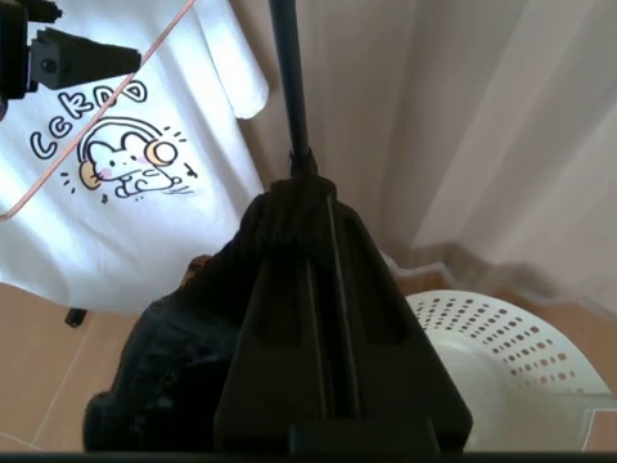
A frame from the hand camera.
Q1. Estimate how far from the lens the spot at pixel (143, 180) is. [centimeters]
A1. 67.5

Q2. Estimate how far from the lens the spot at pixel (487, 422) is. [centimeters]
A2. 109.9

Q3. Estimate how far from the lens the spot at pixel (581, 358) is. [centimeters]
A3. 85.9

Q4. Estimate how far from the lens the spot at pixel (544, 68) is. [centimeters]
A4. 56.0

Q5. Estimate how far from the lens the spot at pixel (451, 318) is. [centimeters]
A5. 105.0

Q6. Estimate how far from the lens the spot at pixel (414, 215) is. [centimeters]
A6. 99.1

